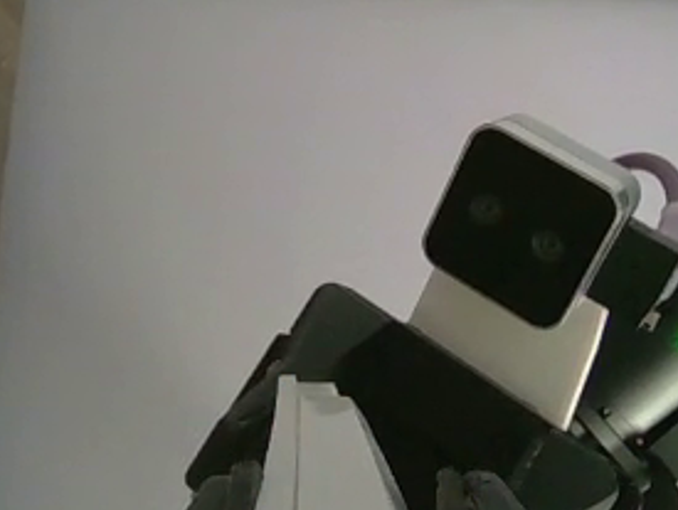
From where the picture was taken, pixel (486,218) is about 0.239 meters away.
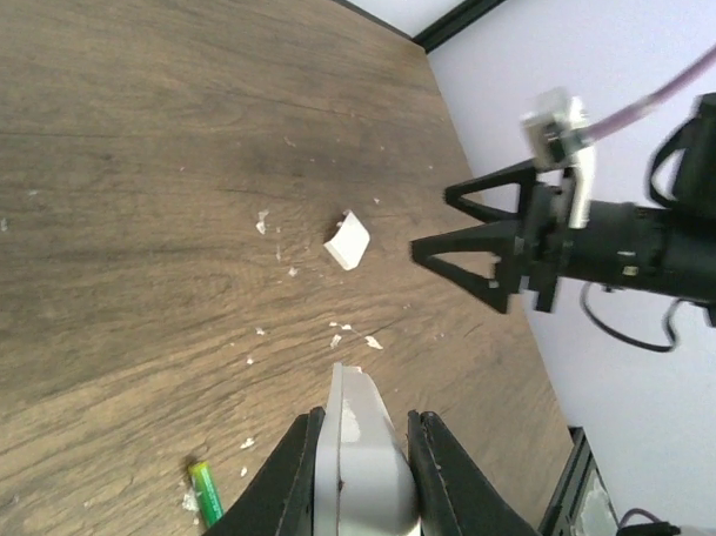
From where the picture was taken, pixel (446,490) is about 0.063 meters away.
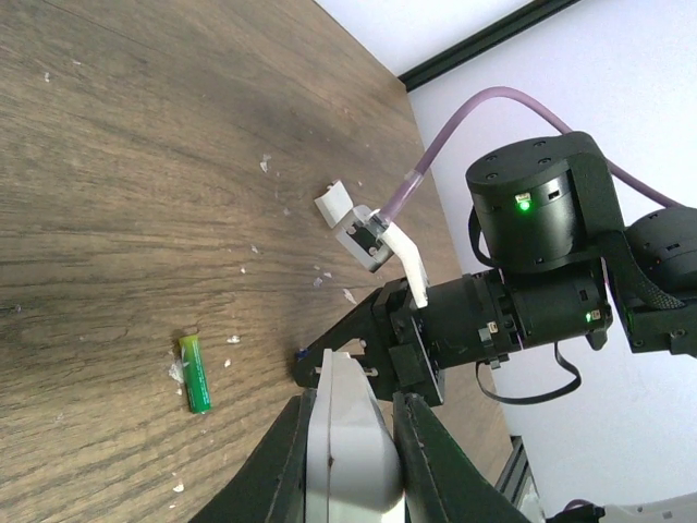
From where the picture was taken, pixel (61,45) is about 0.237 meters away.
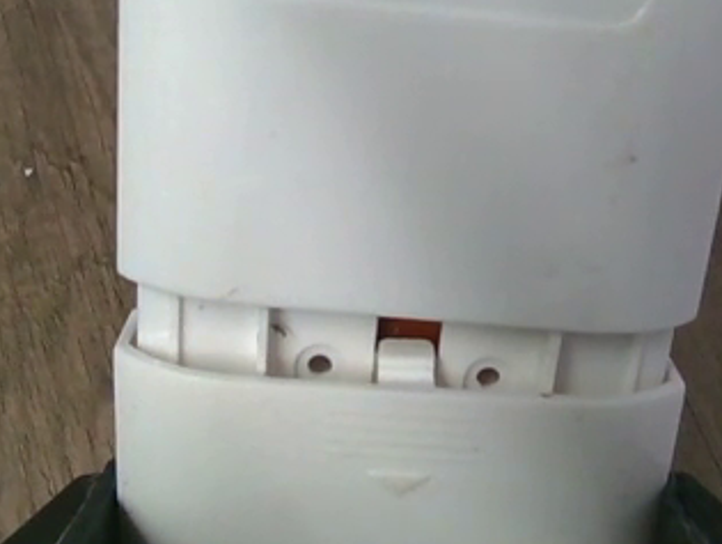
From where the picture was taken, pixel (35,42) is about 0.305 meters away.
